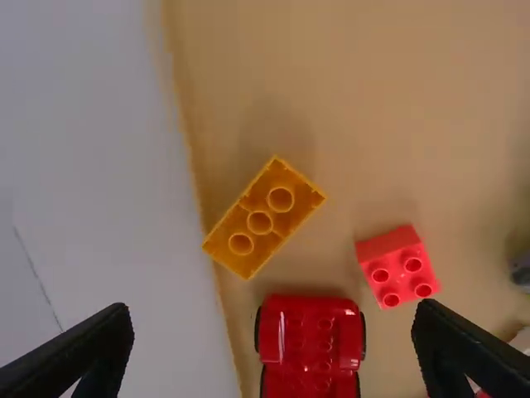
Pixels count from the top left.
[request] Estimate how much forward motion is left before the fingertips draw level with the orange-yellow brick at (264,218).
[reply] 7.4 centimeters
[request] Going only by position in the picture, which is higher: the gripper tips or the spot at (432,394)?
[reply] the gripper tips
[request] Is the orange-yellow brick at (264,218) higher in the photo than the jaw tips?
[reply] yes
